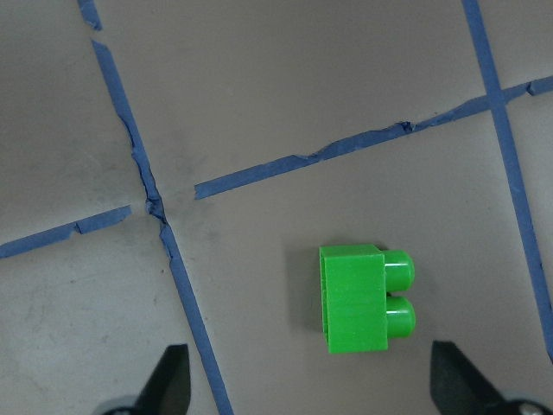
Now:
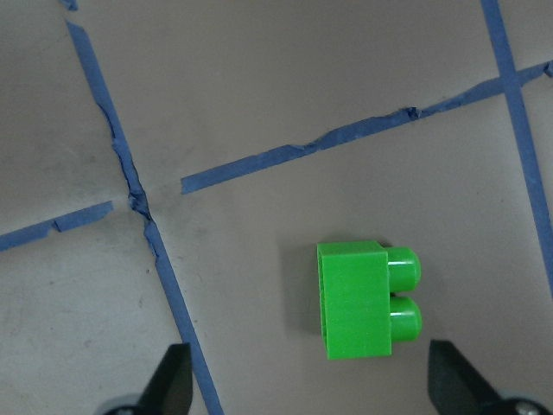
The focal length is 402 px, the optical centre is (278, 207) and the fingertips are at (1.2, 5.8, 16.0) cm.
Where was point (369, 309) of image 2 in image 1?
[368, 307]
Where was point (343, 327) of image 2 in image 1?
[343, 324]
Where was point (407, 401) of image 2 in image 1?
[402, 394]
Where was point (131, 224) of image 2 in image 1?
[148, 227]
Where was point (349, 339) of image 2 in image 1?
[349, 335]
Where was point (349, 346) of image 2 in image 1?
[349, 341]
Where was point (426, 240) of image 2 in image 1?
[419, 244]
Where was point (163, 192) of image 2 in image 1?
[178, 197]
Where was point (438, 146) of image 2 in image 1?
[430, 158]
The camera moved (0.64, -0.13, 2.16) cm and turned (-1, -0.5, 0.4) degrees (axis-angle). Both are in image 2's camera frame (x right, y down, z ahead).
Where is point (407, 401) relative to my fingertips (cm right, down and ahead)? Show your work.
In image 1: (402, 394)
Lens distortion: small
With the camera's turn undone = (402, 394) rotated by (1, 0.5, -0.4) degrees = (406, 385)
Parallax in y = 385 - 401 = -16 px
Pixels from centre = 385 - 207 = 178 px
Depth = (focal length · move down - pixels from centre · move ahead) / parallax = (402 · (-0.13) - 178 · 2.16) / (-16) = (-52.26 - 384.48) / (-16) = -436.74 / (-16) = 27.3 cm
Right of the camera = (x - centre x) · depth / focal length = (407 - 278) · 27.3 / 402 = 8.8 cm
Down from the camera = (y - centre y) · depth / focal length = (401 - 207) · 27.3 / 402 = 13.2 cm
From the fingertips = (right, down, depth) - fingertips = (8.8, 13.2, 27.3) - (1.2, 5.8, 16.0) = (7.6, 7.4, 11.3) cm
Between the fingers? no
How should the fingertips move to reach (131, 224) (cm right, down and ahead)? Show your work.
In image 1: (148, 227)
Lens distortion: small
With the camera's turn undone = (148, 227) rotated by (1, 0.5, -0.4) degrees = (152, 221)
Parallax in x = 152 - 131 = 21 px
Pixels from centre = 152 - 278 = -126 px
Depth = (focal length · move right - pixels from centre · move ahead) / parallax = (402 · 0.64 - (-126) · 2.16) / 21 = (257.28 - (-272.16)) / 21 = 529.44 / 21 = 25.2 cm
Right of the camera = (x - centre x) · depth / focal length = (131 - 278) · 25.2 / 402 = -9.2 cm
Down from the camera = (y - centre y) · depth / focal length = (224 - 207) · 25.2 / 402 = 1.1 cm
From the fingertips = (right, down, depth) - fingertips = (-9.2, 1.1, 25.2) - (1.2, 5.8, 16.0) = (-10.4, -4.7, 9.2) cm
Between the fingers? no
